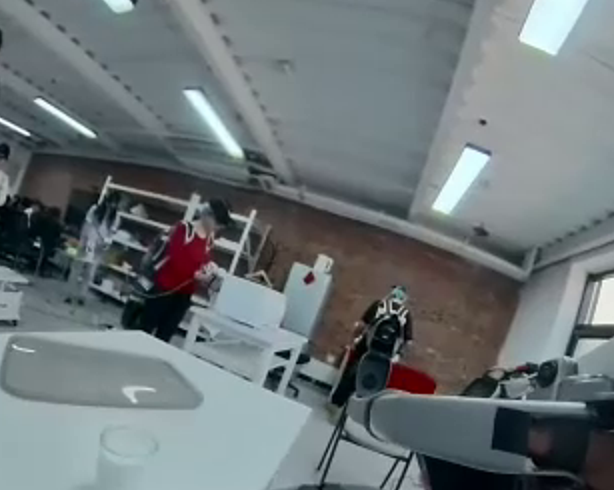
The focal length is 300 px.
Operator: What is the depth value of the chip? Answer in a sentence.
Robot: I don't see the chip anywhere in the frame.
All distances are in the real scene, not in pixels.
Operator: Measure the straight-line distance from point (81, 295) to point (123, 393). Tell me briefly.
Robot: Just about 14.6 feet.
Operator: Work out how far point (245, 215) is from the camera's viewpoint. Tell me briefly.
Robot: Maybe 16.0 feet.
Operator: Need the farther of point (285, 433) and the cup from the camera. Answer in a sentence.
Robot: It would be point (285, 433).
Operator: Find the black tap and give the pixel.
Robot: I can't see the black tap here.
